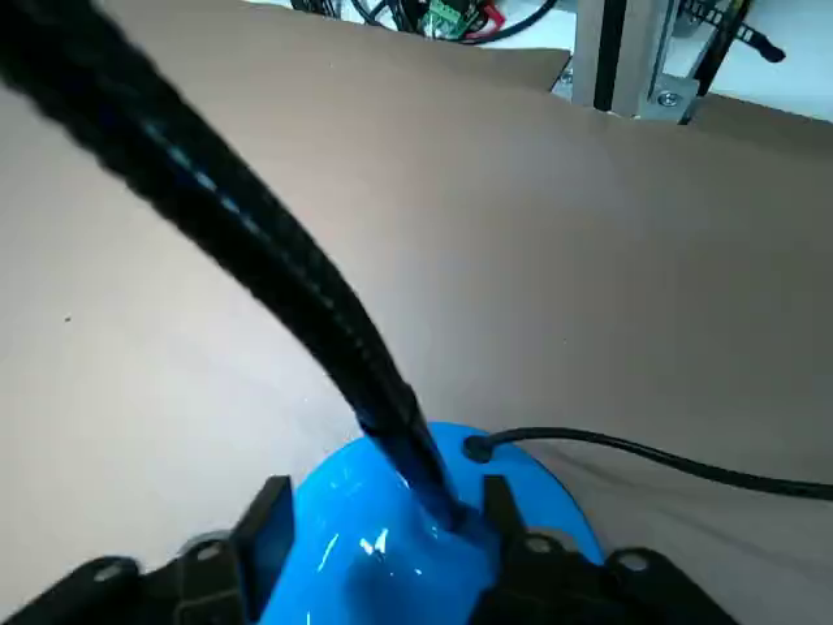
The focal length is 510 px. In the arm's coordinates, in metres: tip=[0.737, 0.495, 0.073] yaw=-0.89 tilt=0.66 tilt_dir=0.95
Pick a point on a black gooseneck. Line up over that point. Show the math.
Black gooseneck: at (305, 287)
Spot straight below the gripper: (421, 513)
Error right in the image ≈ 0.017 m (measured in the arm's xy plane; from this camera angle, the point appears left of the landing spot)
Error up in the image ≈ 0.004 m
Image right, in the arm's axes = (cos(yaw), sin(yaw)) = (cos(-0.89), sin(-0.89)) = (0.629, -0.777)
Image up, in the arm's axes = (-sin(yaw), cos(yaw)) = (0.777, 0.629)
Move = error right * image right + error up * image up = 0.017 * (0.629, -0.777) + 0.004 * (0.777, 0.629) = (0.014, -0.011) m
New position = tip + move = (0.737, 0.495) + (0.014, -0.011) = (0.751, 0.484) m
Distance to move = sqrt(0.014^2 + (-0.011)^2) = 0.018 m
Lined up before the move (within 0.02 m)? 0.018 < 0.02, so yes
